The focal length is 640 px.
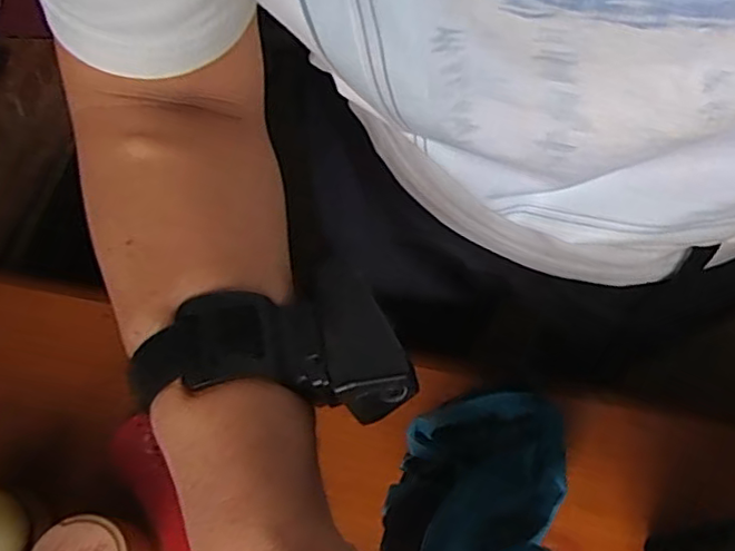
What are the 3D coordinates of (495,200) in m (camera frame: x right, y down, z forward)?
(0.062, -0.036, 0.306)

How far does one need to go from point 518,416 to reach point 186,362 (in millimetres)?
236

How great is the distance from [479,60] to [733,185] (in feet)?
0.417

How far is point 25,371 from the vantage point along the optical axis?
0.536m

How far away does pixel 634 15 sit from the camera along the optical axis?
0.185 meters

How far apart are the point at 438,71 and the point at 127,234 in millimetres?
136

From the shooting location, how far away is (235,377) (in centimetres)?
23.7

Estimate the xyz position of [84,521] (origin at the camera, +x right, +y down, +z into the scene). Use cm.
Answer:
(-18.3, 16.1, 44.0)

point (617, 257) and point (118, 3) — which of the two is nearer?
point (118, 3)

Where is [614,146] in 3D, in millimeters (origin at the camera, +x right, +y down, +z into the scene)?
(94, -49, 235)

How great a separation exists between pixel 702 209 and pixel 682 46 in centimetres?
10.5

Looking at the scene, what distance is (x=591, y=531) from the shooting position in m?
0.436

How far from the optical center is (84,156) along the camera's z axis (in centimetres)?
28.8

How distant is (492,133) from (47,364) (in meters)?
0.438

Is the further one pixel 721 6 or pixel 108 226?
pixel 108 226

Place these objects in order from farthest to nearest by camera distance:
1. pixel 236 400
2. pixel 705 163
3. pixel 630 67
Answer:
pixel 705 163
pixel 236 400
pixel 630 67

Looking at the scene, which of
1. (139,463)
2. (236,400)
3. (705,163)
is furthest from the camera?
(139,463)

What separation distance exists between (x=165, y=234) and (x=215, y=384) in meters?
0.064

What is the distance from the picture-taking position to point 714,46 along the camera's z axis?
0.187m

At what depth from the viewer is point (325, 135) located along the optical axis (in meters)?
0.479

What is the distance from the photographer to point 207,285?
0.255m

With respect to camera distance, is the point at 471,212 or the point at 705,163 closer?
the point at 705,163

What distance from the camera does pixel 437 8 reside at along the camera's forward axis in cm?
21.2
